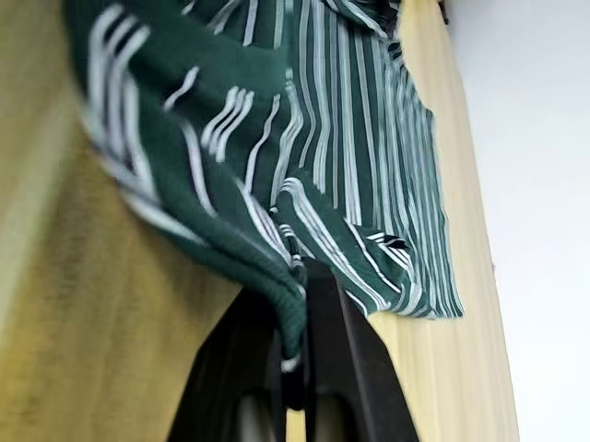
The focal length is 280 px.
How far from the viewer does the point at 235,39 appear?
125 millimetres

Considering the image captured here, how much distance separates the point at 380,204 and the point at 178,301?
0.17 metres

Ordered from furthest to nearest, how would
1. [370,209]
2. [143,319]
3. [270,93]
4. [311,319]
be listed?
[370,209] > [270,93] > [143,319] > [311,319]

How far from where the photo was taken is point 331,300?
6.6cm

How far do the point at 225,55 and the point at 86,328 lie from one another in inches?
4.46

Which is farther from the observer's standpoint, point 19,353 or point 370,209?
point 370,209

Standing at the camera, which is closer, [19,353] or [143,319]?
[19,353]

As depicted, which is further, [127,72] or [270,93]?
[270,93]

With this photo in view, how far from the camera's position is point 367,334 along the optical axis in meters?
0.06

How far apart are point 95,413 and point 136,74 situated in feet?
0.33

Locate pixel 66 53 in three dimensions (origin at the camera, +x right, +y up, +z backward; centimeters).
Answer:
(-6.7, 5.4, -8.1)

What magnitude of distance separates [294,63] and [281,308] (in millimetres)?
153

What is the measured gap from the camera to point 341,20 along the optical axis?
8.97 inches

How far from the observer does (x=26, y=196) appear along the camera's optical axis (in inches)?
2.83

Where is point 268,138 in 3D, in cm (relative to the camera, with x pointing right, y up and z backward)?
(-1.3, 4.8, -13.4)

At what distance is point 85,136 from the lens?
82mm

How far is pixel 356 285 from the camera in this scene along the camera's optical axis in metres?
0.17

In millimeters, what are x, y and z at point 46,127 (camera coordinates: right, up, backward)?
(-70, 31, -78)

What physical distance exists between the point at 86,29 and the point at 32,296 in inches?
3.06

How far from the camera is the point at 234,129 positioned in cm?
11.8

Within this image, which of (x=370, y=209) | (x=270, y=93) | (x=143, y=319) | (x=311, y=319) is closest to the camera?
(x=311, y=319)

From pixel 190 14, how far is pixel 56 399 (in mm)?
136

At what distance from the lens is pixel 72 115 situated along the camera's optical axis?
0.08m
